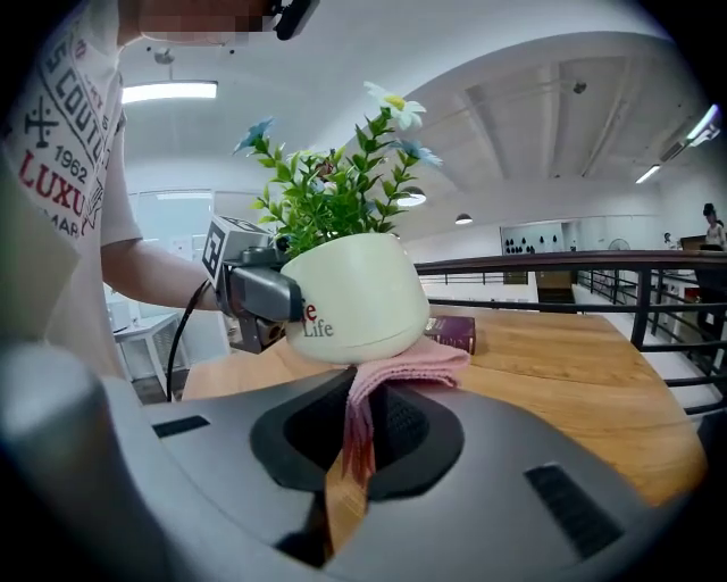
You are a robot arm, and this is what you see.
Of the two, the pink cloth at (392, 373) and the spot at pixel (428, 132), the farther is the spot at pixel (428, 132).
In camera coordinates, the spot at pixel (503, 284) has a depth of 439.5cm.
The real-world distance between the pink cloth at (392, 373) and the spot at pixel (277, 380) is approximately 34.8cm.
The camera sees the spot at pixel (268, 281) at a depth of 10.3cm.
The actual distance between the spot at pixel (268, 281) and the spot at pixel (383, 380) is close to 9.2cm.
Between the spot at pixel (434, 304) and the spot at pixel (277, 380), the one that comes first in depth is the spot at pixel (277, 380).
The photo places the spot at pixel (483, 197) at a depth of 421.1cm.
